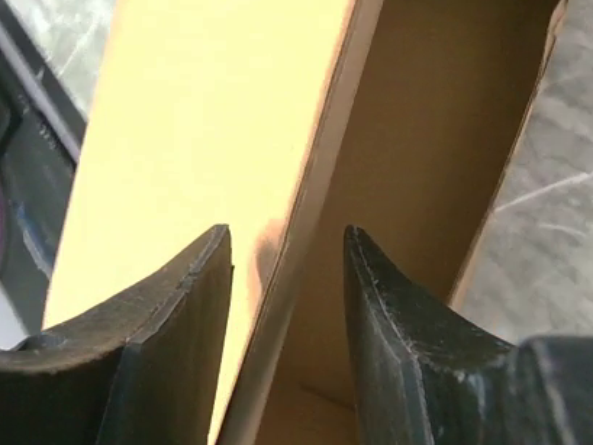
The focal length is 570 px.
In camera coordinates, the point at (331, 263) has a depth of 29 centimetres.
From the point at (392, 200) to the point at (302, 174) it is 15 centimetres.
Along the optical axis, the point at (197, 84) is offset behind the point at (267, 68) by 3 centimetres.
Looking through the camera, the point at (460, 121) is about 25 centimetres away.
